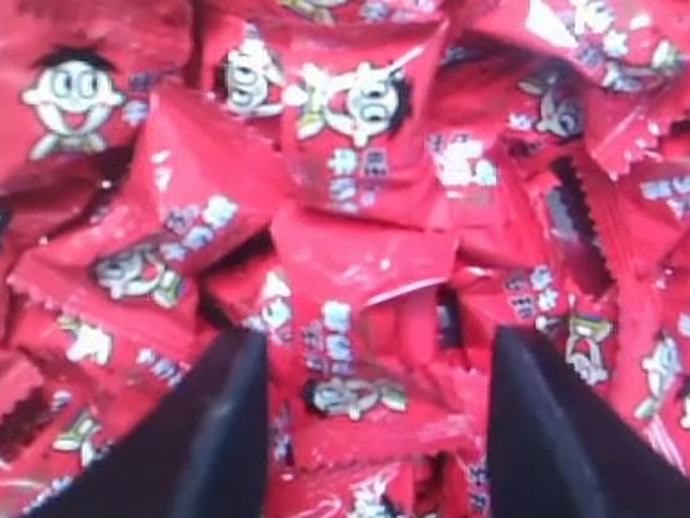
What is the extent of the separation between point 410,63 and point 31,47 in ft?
0.172

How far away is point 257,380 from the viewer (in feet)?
0.343

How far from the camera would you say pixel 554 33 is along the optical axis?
0.416 ft

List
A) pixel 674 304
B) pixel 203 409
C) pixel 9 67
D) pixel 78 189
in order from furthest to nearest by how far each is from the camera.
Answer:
pixel 674 304 > pixel 78 189 > pixel 9 67 > pixel 203 409

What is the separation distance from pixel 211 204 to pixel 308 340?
26mm

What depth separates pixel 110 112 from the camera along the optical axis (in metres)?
0.130

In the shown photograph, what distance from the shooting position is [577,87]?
14.0cm

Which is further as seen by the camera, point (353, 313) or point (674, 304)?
point (674, 304)

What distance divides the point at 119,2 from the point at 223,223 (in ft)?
0.119

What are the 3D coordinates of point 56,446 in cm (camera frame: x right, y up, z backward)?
(-4.7, -3.0, -15.3)

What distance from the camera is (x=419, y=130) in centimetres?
12.6

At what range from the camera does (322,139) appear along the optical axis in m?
0.124

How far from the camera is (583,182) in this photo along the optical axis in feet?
0.507

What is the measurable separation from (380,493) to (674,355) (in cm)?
5.5

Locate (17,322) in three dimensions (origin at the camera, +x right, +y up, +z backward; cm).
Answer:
(-5.3, -1.0, -14.9)

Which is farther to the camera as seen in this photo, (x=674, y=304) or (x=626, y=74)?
(x=674, y=304)

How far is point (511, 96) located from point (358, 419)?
59mm

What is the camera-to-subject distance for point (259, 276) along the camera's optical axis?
15.3cm

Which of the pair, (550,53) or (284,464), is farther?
(284,464)

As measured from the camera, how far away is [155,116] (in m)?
0.132

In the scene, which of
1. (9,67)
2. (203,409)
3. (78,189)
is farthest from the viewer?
(78,189)

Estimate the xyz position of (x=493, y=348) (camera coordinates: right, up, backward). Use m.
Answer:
(0.019, -0.011, -0.114)
